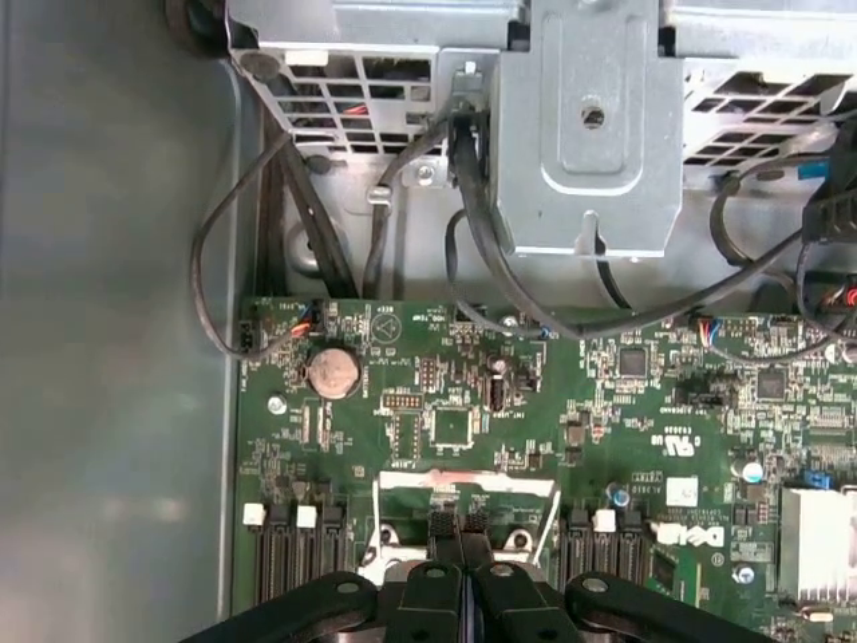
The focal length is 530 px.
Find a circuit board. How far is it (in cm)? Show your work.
Location: (656, 462)
Opposite edges: (237, 452), (847, 485)
Size in pixels = sqrt((847 - 237)^2 + (485 - 452)^2) = 611 px
Real size: about 25.1 cm
Distance from the camera = focal length * real size / size in pixels = 530 * 25.1 / 611 = 21.8 cm
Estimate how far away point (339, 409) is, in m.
0.219
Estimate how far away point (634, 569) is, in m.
0.212
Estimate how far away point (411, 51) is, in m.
0.142
